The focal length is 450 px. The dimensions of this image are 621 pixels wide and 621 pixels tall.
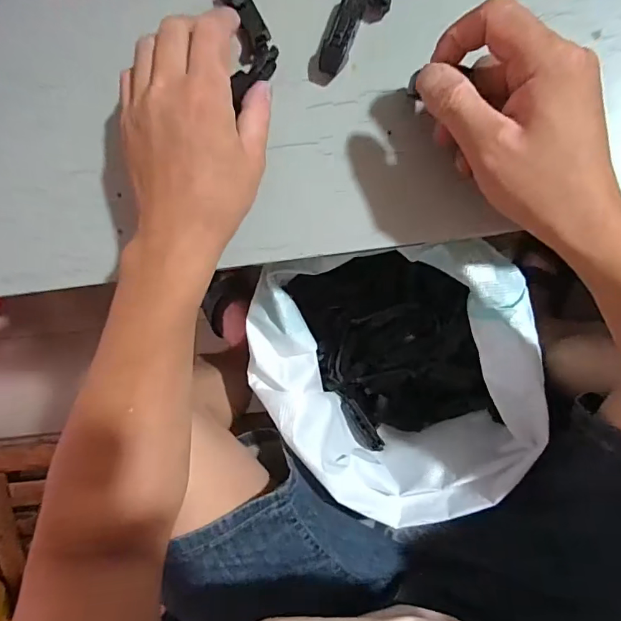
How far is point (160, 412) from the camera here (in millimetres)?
305

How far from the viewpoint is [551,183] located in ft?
0.77

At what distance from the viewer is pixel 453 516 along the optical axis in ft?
1.47

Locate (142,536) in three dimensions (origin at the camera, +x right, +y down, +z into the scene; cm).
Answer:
(-11.8, 16.0, 31.3)

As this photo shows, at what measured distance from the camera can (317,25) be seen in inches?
12.77

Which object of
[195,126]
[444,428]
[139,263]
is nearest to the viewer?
[195,126]

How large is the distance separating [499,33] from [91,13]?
29.1cm

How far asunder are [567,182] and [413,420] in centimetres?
35.8

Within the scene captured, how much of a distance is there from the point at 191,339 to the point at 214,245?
0.07 m

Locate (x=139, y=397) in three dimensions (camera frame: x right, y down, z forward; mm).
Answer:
(-111, 58, 296)

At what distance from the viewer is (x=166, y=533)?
0.34m

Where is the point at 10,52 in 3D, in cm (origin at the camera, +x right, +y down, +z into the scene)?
(-22.6, -19.4, 35.8)

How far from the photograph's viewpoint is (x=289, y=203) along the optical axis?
0.34 m

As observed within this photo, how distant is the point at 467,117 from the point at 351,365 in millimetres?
317

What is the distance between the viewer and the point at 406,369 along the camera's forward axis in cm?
51.2

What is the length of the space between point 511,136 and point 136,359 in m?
0.25

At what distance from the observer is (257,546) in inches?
16.02

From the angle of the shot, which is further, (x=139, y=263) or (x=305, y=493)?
(x=305, y=493)

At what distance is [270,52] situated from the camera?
31.6 cm

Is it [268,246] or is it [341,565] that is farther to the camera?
[341,565]

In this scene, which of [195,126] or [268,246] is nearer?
[195,126]

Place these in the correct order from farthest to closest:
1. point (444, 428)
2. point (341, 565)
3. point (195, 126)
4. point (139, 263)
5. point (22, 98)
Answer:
point (444, 428), point (341, 565), point (22, 98), point (139, 263), point (195, 126)

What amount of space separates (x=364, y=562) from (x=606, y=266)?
37.7cm
